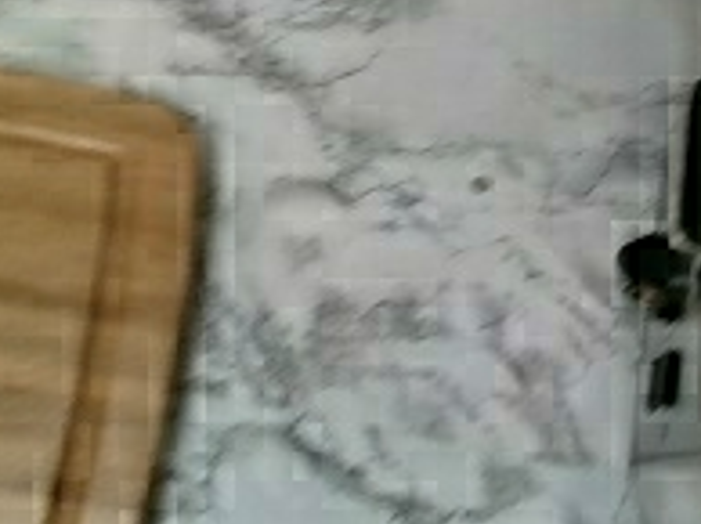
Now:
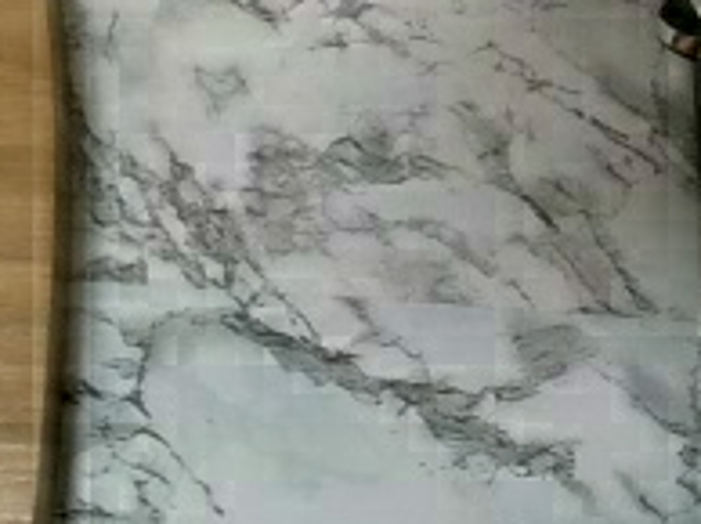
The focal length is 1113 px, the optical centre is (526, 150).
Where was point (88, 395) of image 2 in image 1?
[174, 480]
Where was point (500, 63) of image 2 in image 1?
[509, 254]
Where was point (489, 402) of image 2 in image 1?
[457, 521]
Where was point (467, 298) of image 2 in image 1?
[454, 437]
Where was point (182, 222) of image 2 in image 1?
[260, 354]
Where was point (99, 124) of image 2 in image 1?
[213, 274]
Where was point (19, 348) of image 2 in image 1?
[135, 444]
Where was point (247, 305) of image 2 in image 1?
[295, 423]
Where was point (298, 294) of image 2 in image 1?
[331, 419]
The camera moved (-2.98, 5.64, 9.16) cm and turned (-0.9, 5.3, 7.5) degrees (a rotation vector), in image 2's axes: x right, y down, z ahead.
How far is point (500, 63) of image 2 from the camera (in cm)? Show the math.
Same point in image 1: (509, 254)
Lens distortion: small
Corrected for the turn = (509, 254) rotated by (0.9, -5.3, -7.5) degrees = (419, 245)
Disparity in y = 245 - 63 = 182 px
Pixels from centre = 245 - 150 = 95 px
Depth = (focal length × move down - pixels from centre × move ahead) / disparity = (1113 × 5.64 - 95 × 9.16) / 182 = (6277.32 - 870.2) / 182 = 5407.12 / 182 = 29.7 cm
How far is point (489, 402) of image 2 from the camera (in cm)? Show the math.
Same point in image 1: (457, 521)
Lens distortion: small
Corrected for the turn = (457, 521) rotated by (0.9, -5.3, -7.5) degrees = (402, 517)
Disparity in y = 517 - 402 = 115 px
Pixels from centre = 517 - 150 = 367 px
Depth = (focal length × move down - pixels from centre × move ahead) / disparity = (1113 × 5.64 - 367 × 9.16) / 115 = (6277.32 - 3361.72) / 115 = 2915.6 / 115 = 25.4 cm
